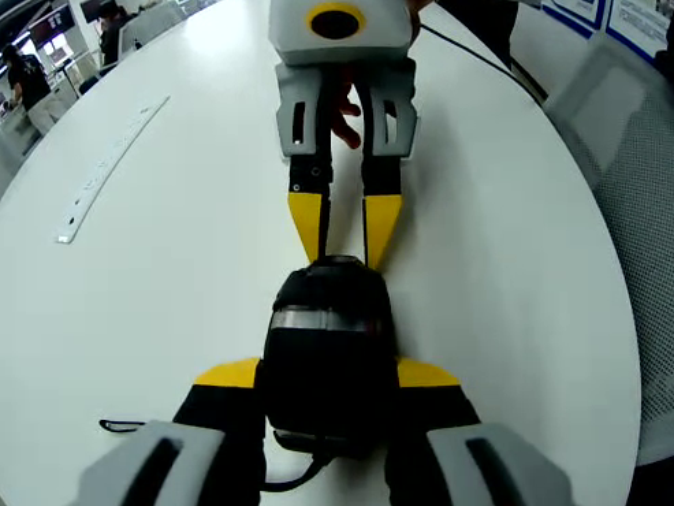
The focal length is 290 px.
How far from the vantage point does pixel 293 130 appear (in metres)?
0.160

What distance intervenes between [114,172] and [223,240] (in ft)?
0.769

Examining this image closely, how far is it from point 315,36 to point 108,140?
17.35 inches

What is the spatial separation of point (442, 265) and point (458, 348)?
0.188 ft

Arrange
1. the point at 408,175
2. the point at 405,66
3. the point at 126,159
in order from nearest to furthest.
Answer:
the point at 405,66 → the point at 408,175 → the point at 126,159

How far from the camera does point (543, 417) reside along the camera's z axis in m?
0.125

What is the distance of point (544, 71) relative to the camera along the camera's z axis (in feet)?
5.043

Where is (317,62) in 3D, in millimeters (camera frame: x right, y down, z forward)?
(-12, -112, 144)

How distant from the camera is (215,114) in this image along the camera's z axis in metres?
0.317

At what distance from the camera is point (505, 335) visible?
0.519ft

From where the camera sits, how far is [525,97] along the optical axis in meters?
0.297

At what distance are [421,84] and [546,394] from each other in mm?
361

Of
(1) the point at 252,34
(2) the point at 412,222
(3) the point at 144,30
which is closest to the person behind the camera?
(2) the point at 412,222

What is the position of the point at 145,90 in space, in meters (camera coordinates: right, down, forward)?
(-0.395, -0.320, 0.424)

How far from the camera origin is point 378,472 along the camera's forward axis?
0.126m

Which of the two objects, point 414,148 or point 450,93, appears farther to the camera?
point 450,93

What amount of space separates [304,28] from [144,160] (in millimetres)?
289

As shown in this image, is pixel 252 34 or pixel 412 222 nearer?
pixel 412 222

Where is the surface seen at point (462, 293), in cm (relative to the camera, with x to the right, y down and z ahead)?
(8.2, 2.8, 17.7)

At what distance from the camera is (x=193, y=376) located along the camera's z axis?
0.161 metres

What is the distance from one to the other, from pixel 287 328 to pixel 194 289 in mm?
140

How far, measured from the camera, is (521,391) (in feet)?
0.452

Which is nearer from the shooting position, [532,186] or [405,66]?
[405,66]
